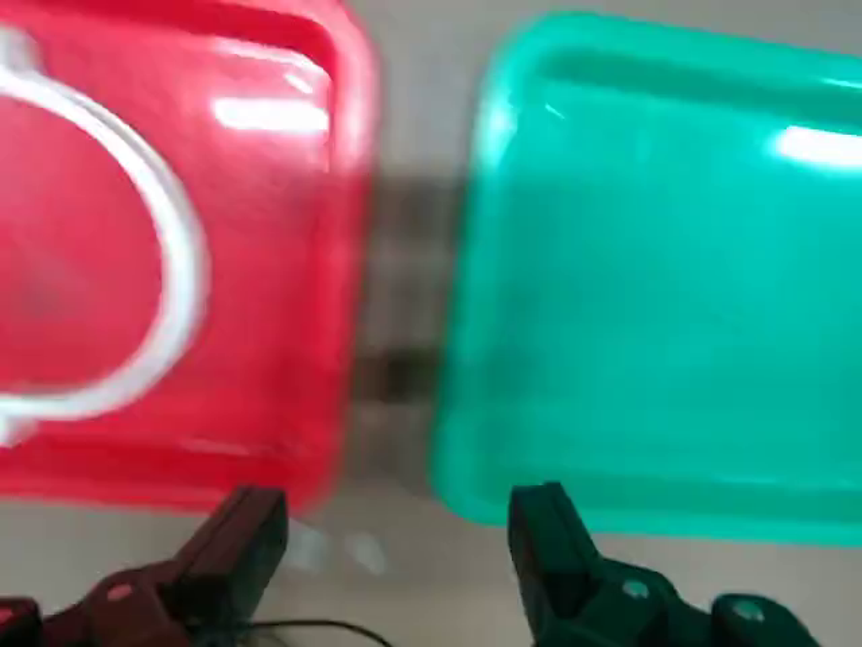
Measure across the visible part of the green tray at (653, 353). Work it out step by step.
Real size: about 26.4 cm
Edges: (645, 531), (674, 29)
Size in the image = sqrt((674 - 645)^2 + (531 - 29)^2) = 503 px
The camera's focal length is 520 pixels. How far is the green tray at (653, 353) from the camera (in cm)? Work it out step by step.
Depth = focal length * real size / size in the image = 520 * 26.4 / 503 = 27.3 cm
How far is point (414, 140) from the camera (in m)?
0.257
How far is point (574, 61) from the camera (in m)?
0.235
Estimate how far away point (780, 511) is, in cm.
32.1
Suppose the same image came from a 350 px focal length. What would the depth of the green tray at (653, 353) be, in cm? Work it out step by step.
Depth = focal length * real size / size in the image = 350 * 26.4 / 503 = 18.4 cm
